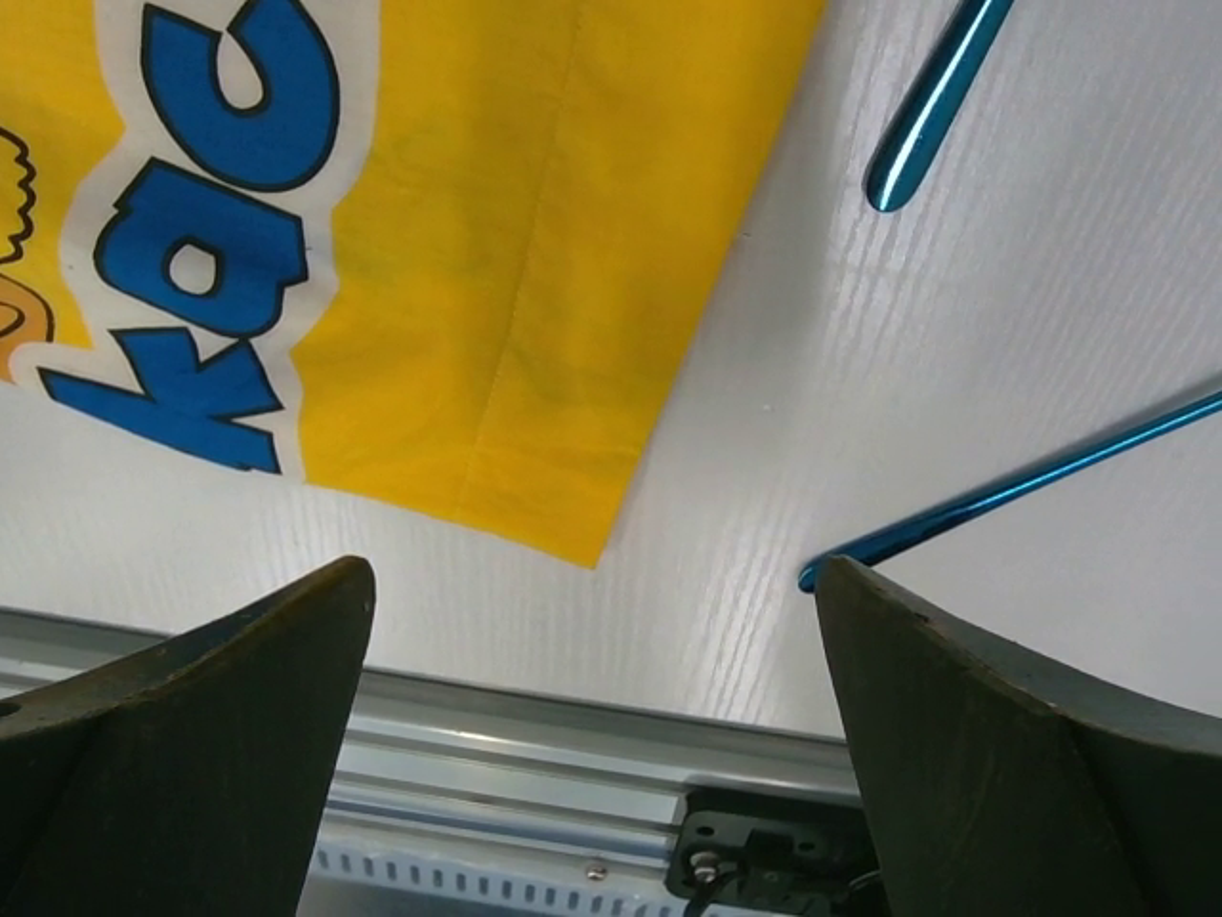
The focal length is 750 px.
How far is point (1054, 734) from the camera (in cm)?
7.2
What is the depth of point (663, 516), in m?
0.218
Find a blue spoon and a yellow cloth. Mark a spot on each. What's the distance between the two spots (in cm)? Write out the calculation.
Blue spoon: at (909, 144), depth ≈ 15.4 cm
Yellow cloth: at (524, 201), depth ≈ 16.8 cm
Gap across the image ≈ 8.2 cm
Depth gap = 16.8 − 15.4 = 1.4 cm
Straight-line distance = √(gap across the image² + depth gap²) = √(8.2² + 1.4²) = 8.3 cm
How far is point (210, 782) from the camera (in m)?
0.087
